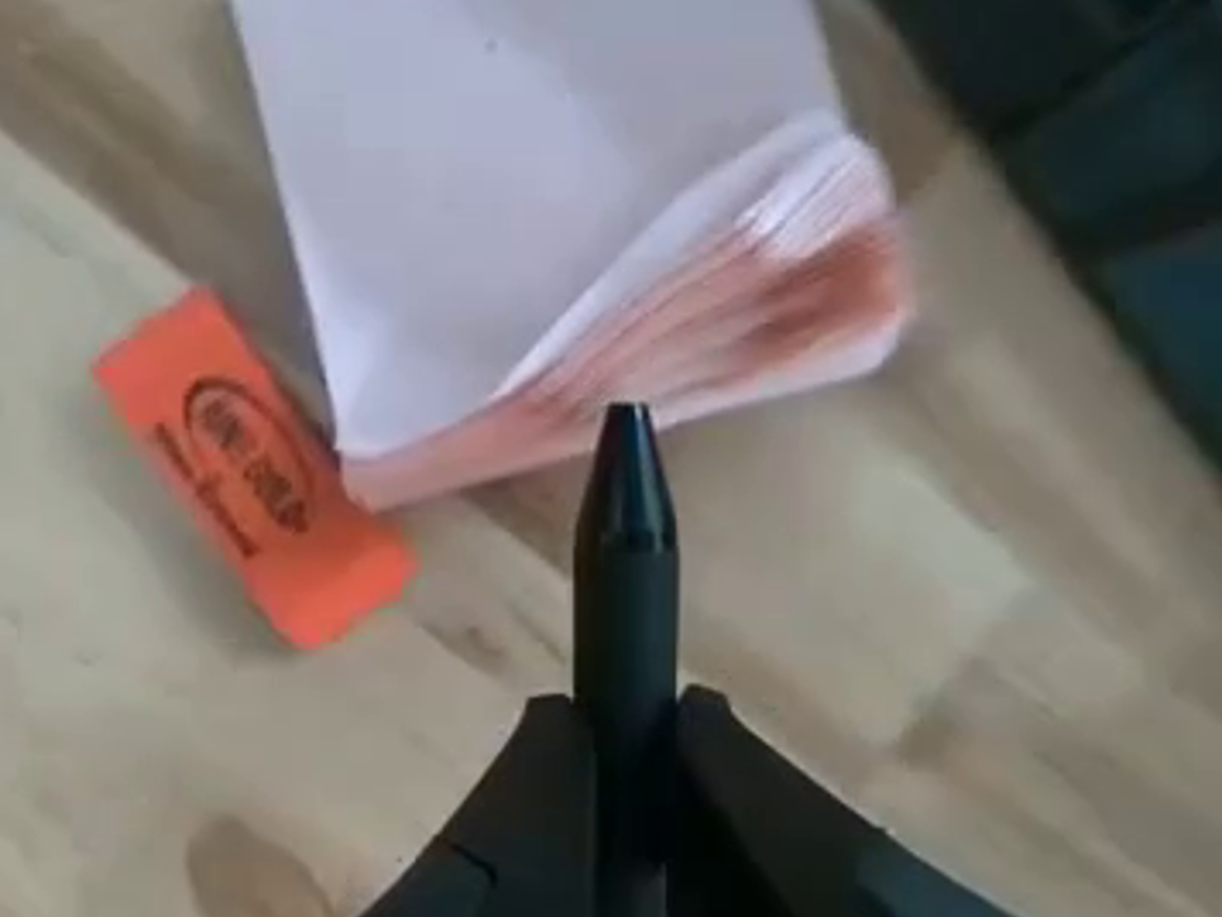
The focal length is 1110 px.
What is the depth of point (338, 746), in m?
0.159
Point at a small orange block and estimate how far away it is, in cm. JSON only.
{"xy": [317, 558], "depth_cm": 15.3}
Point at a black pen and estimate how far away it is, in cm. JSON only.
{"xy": [629, 530], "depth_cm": 9.9}
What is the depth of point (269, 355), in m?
0.154
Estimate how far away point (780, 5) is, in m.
0.144
